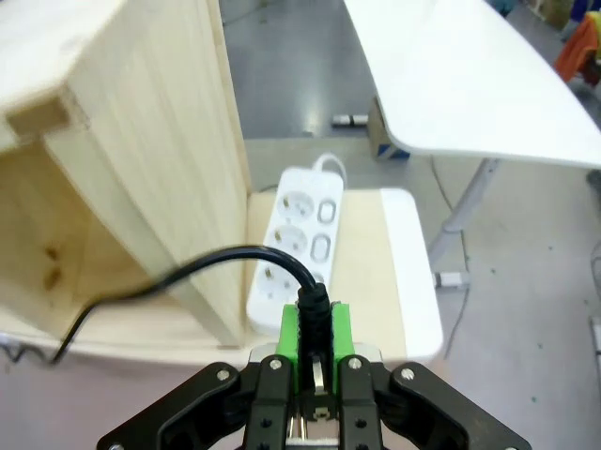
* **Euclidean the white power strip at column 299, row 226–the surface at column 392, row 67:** 51.2 centimetres
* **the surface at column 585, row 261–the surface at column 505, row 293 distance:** 64.9 centimetres
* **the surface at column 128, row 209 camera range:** 11.9 centimetres
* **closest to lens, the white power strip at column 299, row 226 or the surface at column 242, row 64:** The white power strip at column 299, row 226
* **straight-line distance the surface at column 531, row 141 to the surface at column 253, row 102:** 170.0 centimetres
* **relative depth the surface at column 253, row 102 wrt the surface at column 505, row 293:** 64.3 centimetres
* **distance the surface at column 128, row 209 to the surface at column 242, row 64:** 240.9 centimetres
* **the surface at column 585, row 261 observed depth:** 137.8 centimetres
